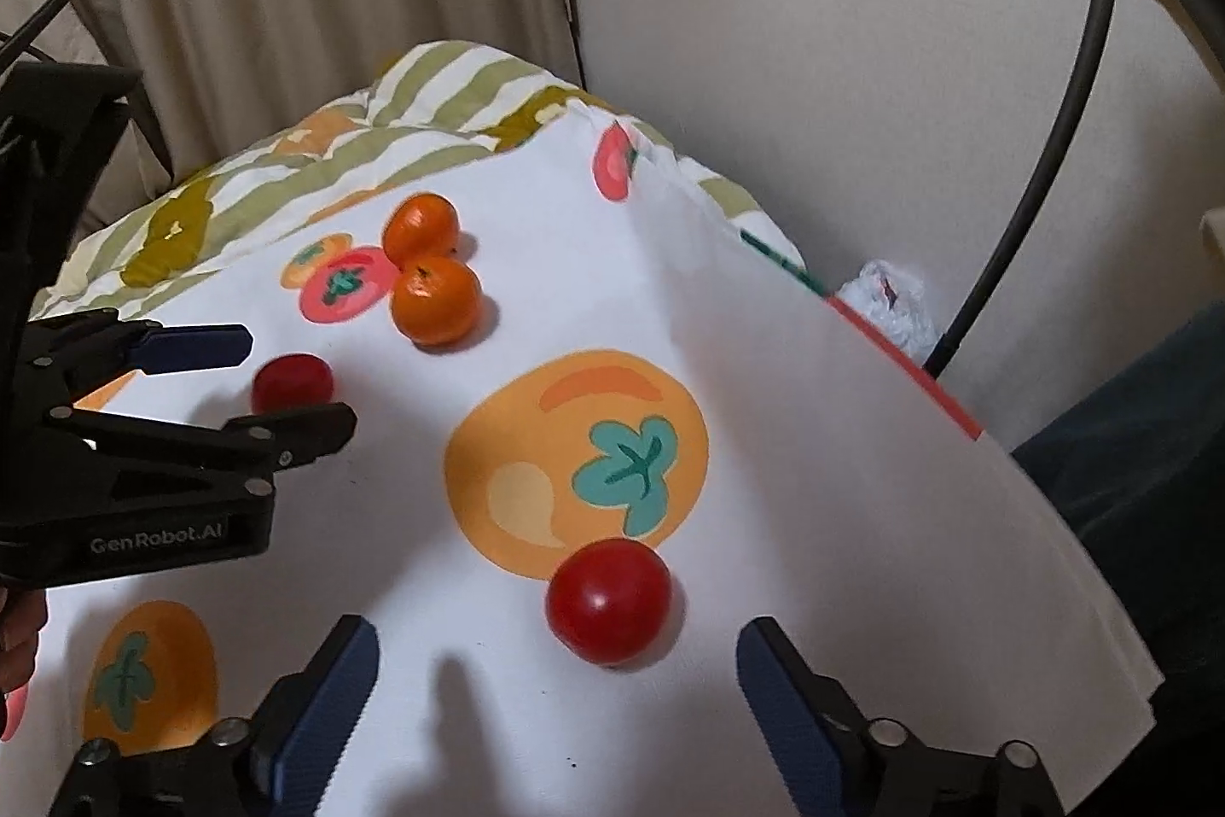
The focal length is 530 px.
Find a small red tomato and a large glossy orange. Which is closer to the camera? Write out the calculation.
Small red tomato: pixel (611, 595), depth ≈ 12.4 cm
Large glossy orange: pixel (435, 302), depth ≈ 18.5 cm
Compare the depths: 12.4 < 18.5
Closer: small red tomato
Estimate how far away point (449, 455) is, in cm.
17.9
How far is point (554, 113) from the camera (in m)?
0.622
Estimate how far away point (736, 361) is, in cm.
15.1
